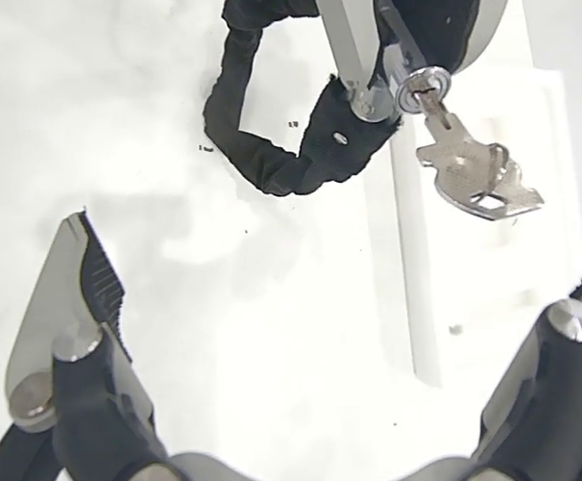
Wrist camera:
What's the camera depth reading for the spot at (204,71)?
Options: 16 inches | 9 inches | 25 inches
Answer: 16 inches
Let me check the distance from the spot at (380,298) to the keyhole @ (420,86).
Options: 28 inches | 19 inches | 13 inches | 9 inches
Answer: 13 inches
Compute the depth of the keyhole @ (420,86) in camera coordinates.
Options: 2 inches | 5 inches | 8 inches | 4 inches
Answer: 5 inches
